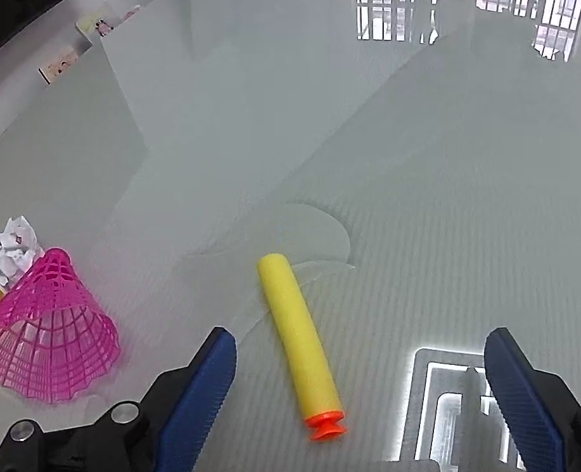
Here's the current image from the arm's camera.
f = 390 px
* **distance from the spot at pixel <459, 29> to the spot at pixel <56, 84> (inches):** 16.1
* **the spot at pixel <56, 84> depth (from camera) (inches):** 13.9
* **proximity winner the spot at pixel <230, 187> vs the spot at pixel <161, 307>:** spot at pixel <161, 307>
